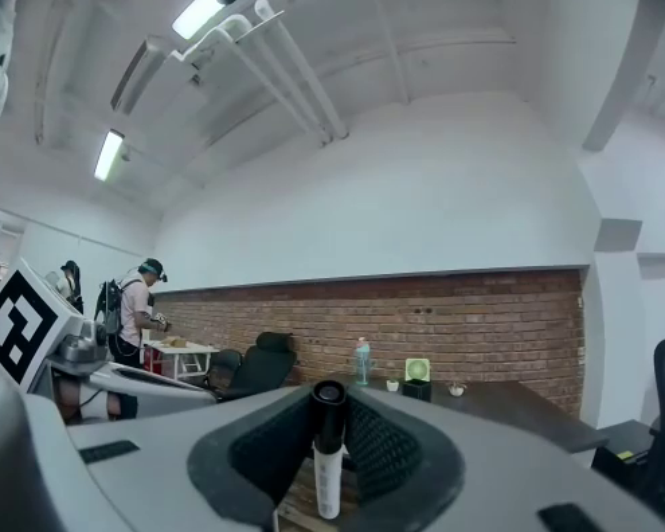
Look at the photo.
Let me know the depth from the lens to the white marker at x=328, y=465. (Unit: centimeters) 9 cm
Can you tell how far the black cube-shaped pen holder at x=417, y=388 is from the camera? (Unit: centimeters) 65 cm
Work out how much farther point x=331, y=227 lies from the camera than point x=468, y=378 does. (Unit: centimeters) 60 cm
